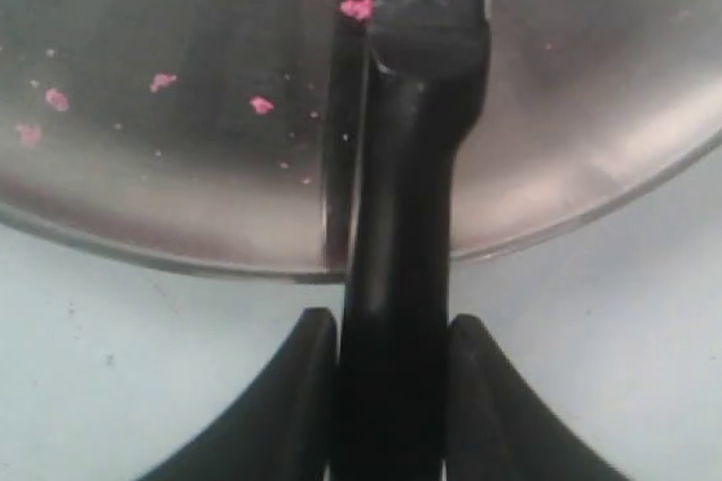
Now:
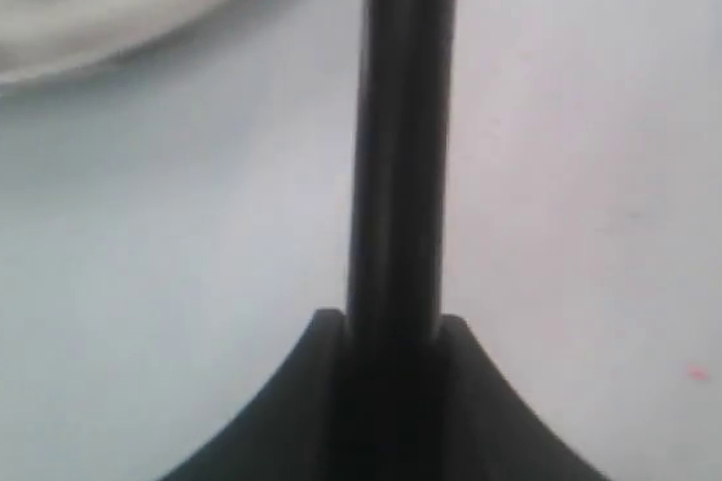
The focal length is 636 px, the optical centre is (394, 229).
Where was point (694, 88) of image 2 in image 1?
out of view
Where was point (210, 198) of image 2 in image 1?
hidden
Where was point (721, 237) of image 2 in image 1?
out of view
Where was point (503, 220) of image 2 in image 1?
out of view
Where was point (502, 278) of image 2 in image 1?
out of view
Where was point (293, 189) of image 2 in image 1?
[549, 359]
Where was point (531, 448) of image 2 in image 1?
on the gripper
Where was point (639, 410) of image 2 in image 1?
out of view
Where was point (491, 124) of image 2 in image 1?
out of view
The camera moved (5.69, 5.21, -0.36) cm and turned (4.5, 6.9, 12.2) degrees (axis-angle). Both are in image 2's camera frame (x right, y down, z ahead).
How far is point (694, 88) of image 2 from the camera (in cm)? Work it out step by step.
In image 1: out of view, so can't triangulate
Depth ≈ 22.6 cm
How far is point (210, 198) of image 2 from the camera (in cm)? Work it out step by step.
In image 1: hidden, so can't triangulate
Depth ≈ 16.8 cm
